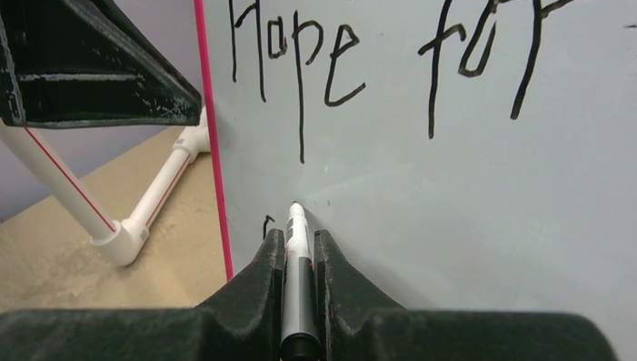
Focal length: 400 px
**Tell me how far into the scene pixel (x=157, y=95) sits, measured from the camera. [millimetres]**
195 mm.

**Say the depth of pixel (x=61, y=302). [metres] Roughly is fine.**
0.40 m.

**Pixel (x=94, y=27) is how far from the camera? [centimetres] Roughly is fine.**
17 cm.

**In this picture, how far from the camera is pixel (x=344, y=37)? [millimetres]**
168 mm.

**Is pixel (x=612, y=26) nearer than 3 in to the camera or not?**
No.

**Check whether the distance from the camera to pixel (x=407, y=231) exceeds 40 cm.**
No.

